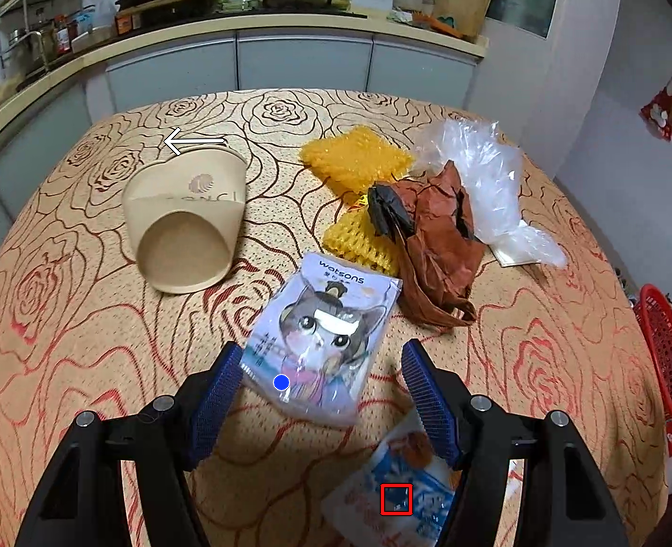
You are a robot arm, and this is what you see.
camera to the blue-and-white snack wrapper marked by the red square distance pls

0.095 m

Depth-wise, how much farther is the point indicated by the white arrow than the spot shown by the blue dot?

0.136 m

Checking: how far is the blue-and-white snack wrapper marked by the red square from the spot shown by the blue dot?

0.073 m

